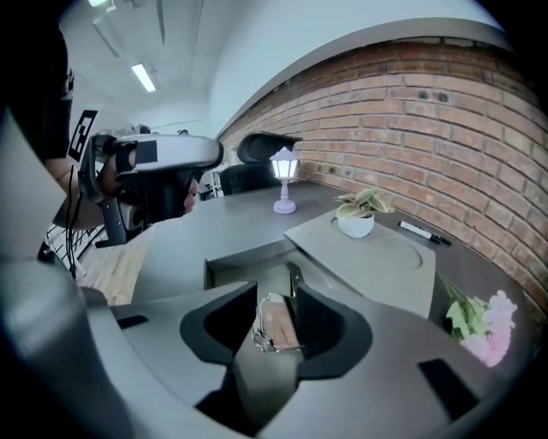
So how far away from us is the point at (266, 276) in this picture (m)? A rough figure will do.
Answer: About 0.19 m.
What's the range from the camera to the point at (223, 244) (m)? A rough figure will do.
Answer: About 0.28 m.
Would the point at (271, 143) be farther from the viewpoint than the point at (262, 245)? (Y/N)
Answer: Y.
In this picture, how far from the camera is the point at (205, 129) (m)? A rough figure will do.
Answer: About 2.97 m.
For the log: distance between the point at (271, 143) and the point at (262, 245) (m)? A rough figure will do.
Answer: About 0.48 m.
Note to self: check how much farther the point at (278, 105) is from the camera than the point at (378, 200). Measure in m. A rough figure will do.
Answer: About 0.62 m.
